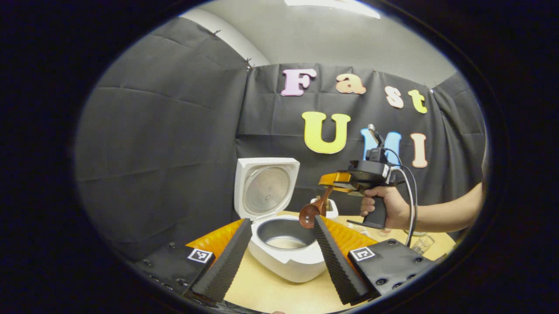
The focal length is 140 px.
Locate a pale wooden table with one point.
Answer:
(261,289)

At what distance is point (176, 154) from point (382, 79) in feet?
5.49

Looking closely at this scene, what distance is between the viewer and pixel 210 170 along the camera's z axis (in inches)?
32.94

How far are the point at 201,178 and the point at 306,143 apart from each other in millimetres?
765

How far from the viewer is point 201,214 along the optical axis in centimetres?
73.8

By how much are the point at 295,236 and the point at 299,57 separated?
3.05 m

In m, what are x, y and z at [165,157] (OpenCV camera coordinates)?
(-0.584, -0.010, 0.538)

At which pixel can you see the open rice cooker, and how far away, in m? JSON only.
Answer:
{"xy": [284, 250], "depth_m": 0.347}

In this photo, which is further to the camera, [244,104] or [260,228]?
[244,104]

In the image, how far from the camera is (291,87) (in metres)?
1.03

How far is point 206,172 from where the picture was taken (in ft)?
2.63

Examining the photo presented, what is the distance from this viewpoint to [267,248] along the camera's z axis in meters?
0.35

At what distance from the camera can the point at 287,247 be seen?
0.48 m

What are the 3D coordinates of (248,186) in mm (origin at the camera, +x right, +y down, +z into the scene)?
(-99, 96, 420)

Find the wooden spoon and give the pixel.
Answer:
[313, 212]

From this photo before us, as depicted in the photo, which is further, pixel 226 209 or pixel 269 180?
pixel 226 209

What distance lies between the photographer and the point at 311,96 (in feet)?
3.25

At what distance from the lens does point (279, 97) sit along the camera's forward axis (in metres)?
1.04

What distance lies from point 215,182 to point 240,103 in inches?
29.60
